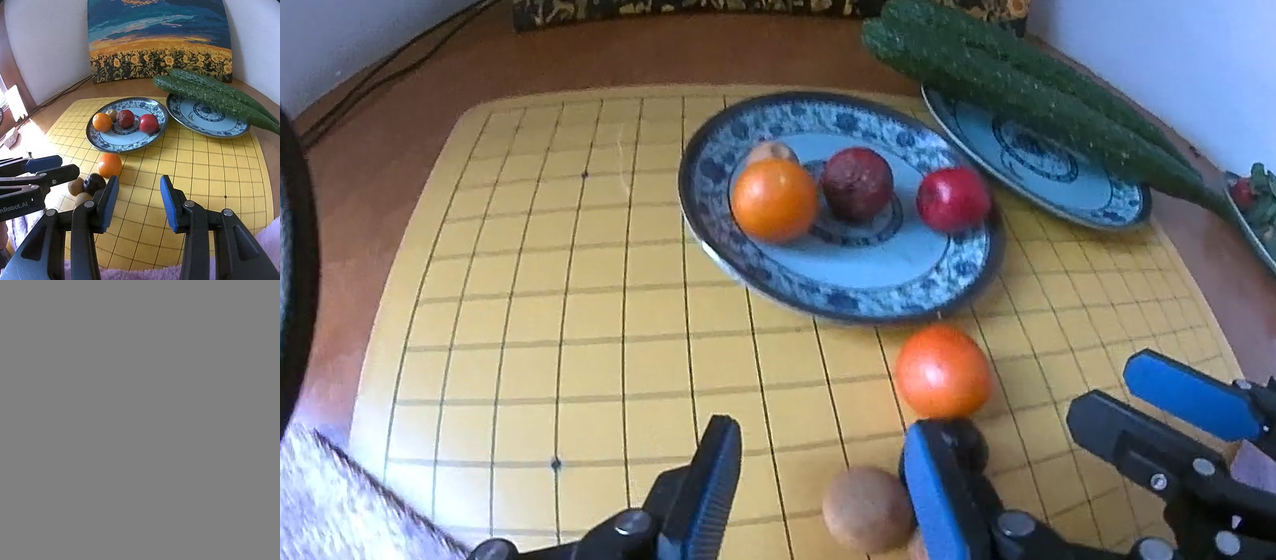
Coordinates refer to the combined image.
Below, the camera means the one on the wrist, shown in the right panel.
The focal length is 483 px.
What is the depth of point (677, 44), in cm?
28.9
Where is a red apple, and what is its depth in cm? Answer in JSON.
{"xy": [953, 196], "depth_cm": 19.3}
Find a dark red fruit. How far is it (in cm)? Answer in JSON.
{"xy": [857, 183], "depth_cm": 18.3}
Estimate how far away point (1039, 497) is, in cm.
15.3
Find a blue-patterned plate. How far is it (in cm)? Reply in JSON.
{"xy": [880, 280], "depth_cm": 19.0}
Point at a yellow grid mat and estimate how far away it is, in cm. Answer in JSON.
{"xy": [563, 321], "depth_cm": 15.6}
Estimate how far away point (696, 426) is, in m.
0.146
